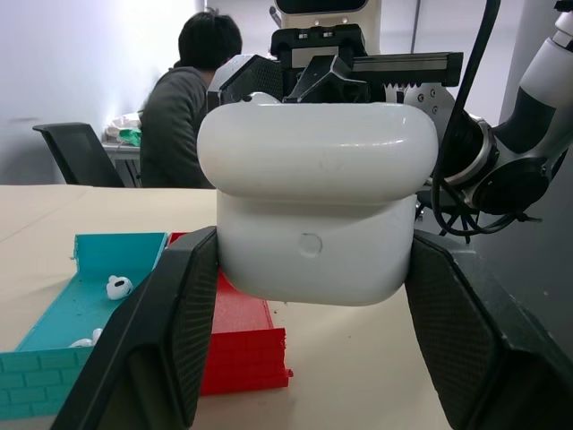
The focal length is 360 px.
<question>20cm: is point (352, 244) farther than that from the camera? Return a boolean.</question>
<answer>False</answer>
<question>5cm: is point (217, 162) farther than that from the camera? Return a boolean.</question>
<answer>True</answer>
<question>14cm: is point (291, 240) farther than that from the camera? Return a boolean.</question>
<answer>False</answer>
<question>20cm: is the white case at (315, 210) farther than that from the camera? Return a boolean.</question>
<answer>False</answer>
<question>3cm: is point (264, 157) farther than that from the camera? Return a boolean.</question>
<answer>True</answer>
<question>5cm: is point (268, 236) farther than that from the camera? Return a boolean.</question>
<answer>True</answer>
